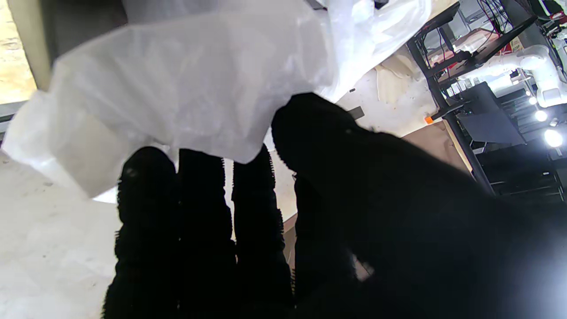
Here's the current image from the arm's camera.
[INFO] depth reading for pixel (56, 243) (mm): 291
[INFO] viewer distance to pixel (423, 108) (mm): 880
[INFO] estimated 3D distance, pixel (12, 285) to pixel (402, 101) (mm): 1042
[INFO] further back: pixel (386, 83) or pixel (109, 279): pixel (386, 83)
